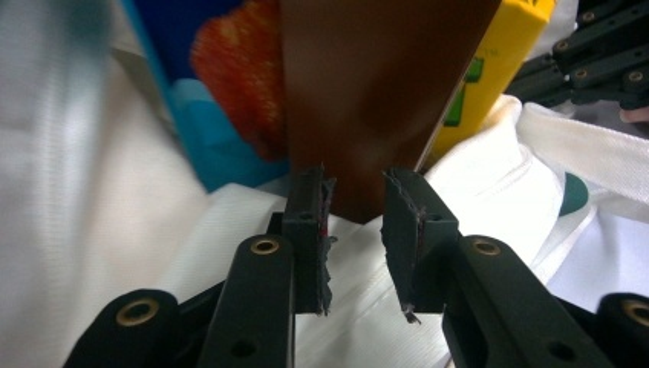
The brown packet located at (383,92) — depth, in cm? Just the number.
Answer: 10.2
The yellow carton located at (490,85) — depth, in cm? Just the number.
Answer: 12.8
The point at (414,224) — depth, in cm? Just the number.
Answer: 7.3
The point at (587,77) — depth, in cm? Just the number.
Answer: 17.1
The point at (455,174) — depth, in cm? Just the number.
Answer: 12.1
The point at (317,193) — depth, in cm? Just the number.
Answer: 8.3
